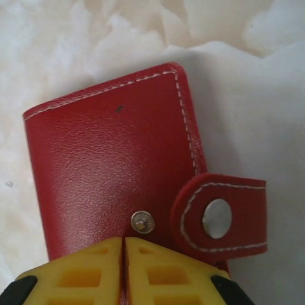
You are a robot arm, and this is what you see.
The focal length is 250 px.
How far across, left or right, is the card holder at (111, 159) from the jaws? (Unit: metres)
=> 0.005 m to the left
How much more forward travel do the fingers need to be level with the card holder at (111, 159)? (Unit: metres)
=> 0.013 m
